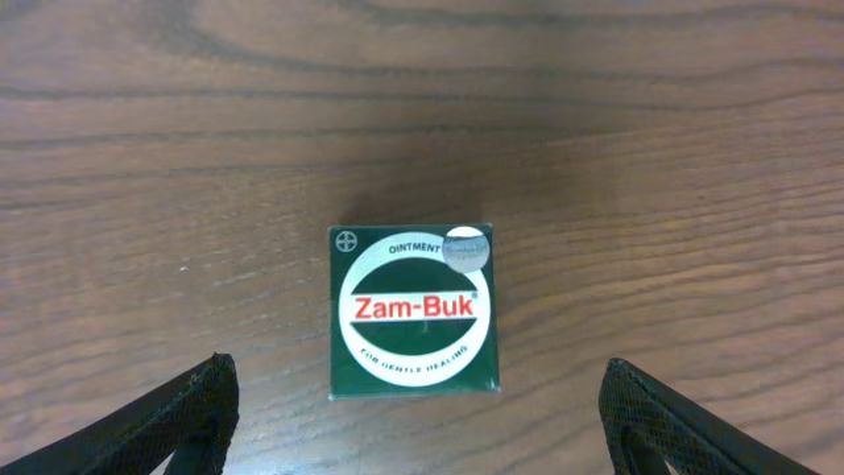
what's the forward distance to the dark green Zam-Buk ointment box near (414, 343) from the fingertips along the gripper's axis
About 5.2 cm, forward only.
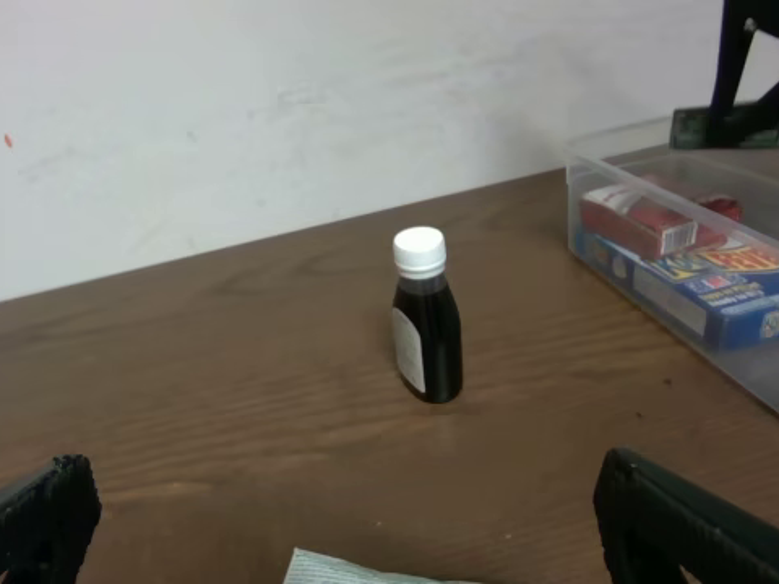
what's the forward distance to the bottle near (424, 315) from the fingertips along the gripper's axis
About 20.5 cm, forward only.
